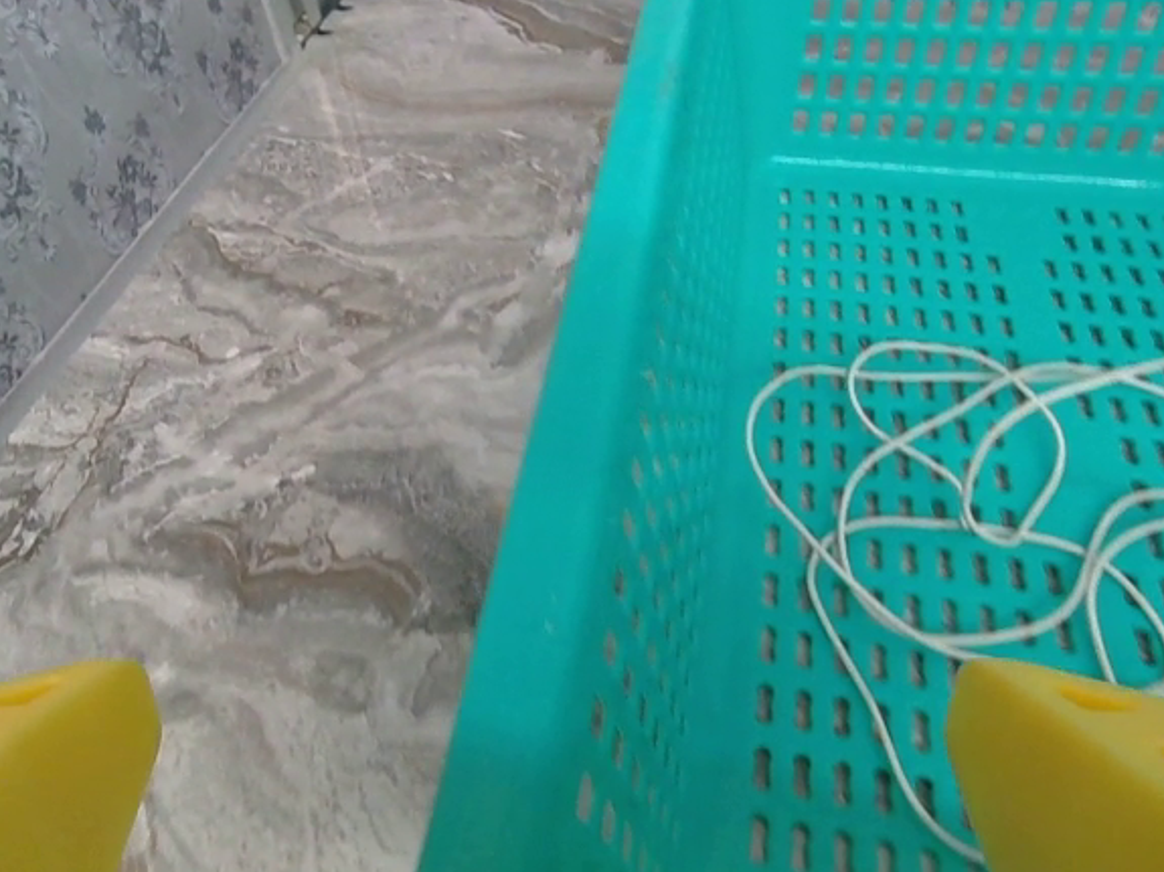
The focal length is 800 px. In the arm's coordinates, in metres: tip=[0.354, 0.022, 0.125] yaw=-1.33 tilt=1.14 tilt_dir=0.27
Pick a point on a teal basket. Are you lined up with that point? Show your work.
Teal basket: at (893, 128)
Where the gripper would land if lowered straight down: (548, 713)
Gap right in the picture: about 0.128 m
Gap up in the picture: about 0.243 m
Picture right, in the arm's axes = (cos(yaw), sin(yaw)) = (cos(-1.33), sin(-1.33)) = (0.238, -0.971)
Picture up, in the arm's axes = (-sin(yaw), cos(yaw)) = (0.971, 0.238)
Move = gap right * picture right + gap up * picture up = 0.128 * (0.238, -0.971) + 0.243 * (0.971, 0.238) = (0.266, -0.066) m
New position = tip + move = (0.354, 0.022) + (0.266, -0.066) = (0.620, -0.044) m
Length of the move = sqrt(0.266^2 + (-0.066)^2) = 0.274 m
Lined up (within 0.02 m)? 0.274 >= 0.02, so no
